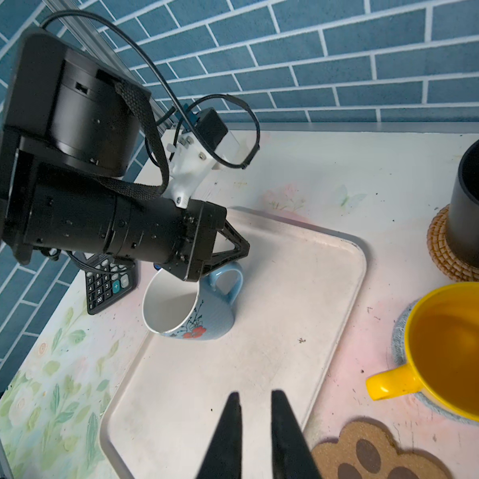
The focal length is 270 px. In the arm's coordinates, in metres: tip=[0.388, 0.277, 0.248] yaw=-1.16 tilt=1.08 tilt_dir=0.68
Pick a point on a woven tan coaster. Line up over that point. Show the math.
Woven tan coaster: pixel (454, 268)
Going straight down, the gripper lands at: (352, 418)
Gap right in the picture ≈ 0.130 m
Gap up in the picture ≈ 0.126 m
Picture right, in the arm's axes = (cos(yaw), sin(yaw)) = (cos(-1.16), sin(-1.16)) = (0.399, -0.917)
Picture up, in the arm's axes = (-sin(yaw), cos(yaw)) = (0.917, 0.399)
Move = gap right × picture right + gap up × picture up = 0.130 × (0.399, -0.917) + 0.126 × (0.917, 0.399) = (0.167, -0.069) m
Goal = tip + move = (0.388, 0.277) + (0.167, -0.069) = (0.555, 0.208) m
Distance to move = √(0.167² + (-0.069)²) = 0.181 m
Lined up before moving (within 0.02 m)? 0.181 ≥ 0.02, so no
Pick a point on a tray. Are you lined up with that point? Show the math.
Tray: pixel (303, 266)
Going straight down, the gripper lands at: (352, 418)
Gap right in the picture ≈ -0.031 m
Gap up in the picture ≈ 0.165 m
Picture right, in the arm's axes = (cos(yaw), sin(yaw)) = (cos(-1.16), sin(-1.16)) = (0.399, -0.917)
Picture up, in the arm's axes = (-sin(yaw), cos(yaw)) = (0.917, 0.399)
Move = gap right × picture right + gap up × picture up = -0.031 × (0.399, -0.917) + 0.165 × (0.917, 0.399) = (0.139, 0.094) m
Goal = tip + move = (0.388, 0.277) + (0.139, 0.094) = (0.527, 0.371) m
Distance to move = √(0.139² + 0.094²) = 0.168 m
Lined up (within 0.02 m)? 0.168 ≥ 0.02, so no
